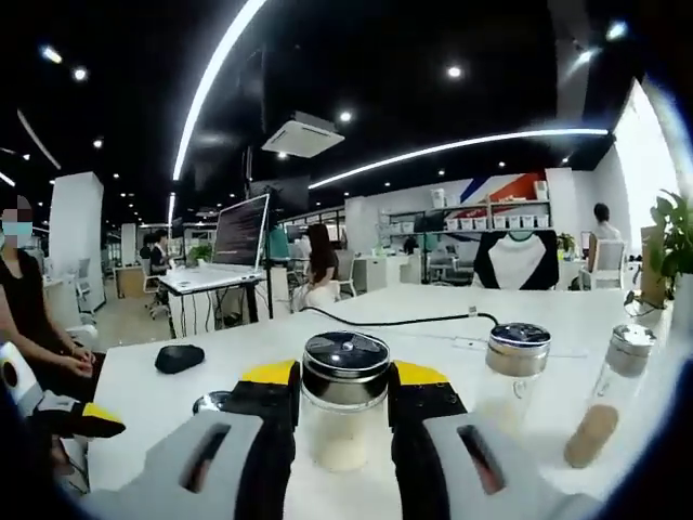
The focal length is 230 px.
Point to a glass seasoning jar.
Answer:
[345, 416]

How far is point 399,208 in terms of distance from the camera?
550.5 centimetres

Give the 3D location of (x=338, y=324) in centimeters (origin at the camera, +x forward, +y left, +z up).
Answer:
(55.1, 1.4, -16.1)

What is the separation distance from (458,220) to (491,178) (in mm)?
1295

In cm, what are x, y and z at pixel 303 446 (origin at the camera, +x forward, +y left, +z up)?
(16.4, 3.9, -18.2)

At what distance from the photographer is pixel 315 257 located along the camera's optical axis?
231.7 cm

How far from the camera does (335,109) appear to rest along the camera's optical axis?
2809mm

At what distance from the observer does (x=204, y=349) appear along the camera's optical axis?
368mm

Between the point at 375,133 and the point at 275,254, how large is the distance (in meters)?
2.983

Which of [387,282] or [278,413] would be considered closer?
[278,413]

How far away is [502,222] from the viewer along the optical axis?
3752mm

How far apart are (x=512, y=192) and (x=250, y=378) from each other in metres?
5.315

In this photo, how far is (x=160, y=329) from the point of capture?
2.067 metres

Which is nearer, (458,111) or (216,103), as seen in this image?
(216,103)

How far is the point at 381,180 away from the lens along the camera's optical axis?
5.573 metres

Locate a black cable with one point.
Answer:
(401, 321)

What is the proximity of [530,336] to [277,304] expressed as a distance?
216.1 centimetres

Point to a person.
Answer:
(34,314)

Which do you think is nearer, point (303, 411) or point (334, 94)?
point (303, 411)

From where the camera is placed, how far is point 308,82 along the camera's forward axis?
2.155 meters
